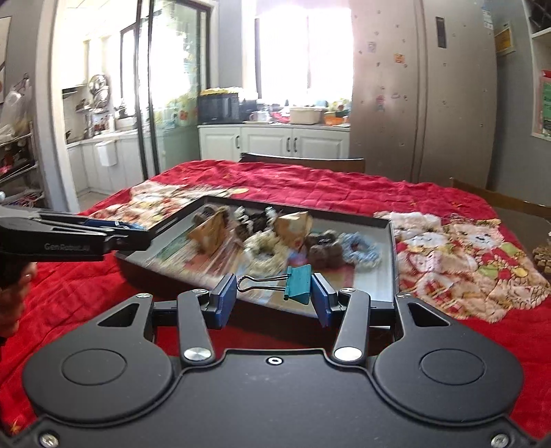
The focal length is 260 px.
how far away is the point at column 170, row 16 from the camera in this shot
1.68 m.
Need depth of the point at column 244, row 142 from the camera.
2.06 m.
Relative to the camera, is the point at column 376, row 18 farther off than the point at column 459, row 285?
Yes.
How far back from the lens is the point at column 367, row 8?
1.03 m.
Find which of the point at column 146, row 32 and the point at column 114, row 133 lies farther from the camera.
The point at column 114, row 133.
